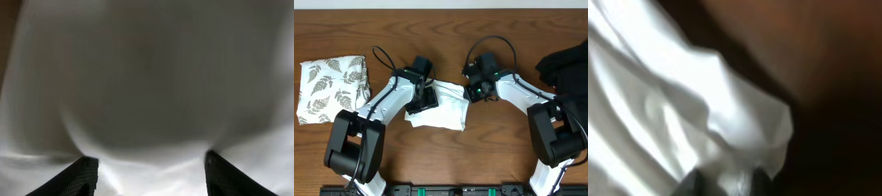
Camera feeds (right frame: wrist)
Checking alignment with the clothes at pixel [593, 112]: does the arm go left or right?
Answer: Left
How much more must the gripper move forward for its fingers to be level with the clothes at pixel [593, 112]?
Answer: About 3.2 cm
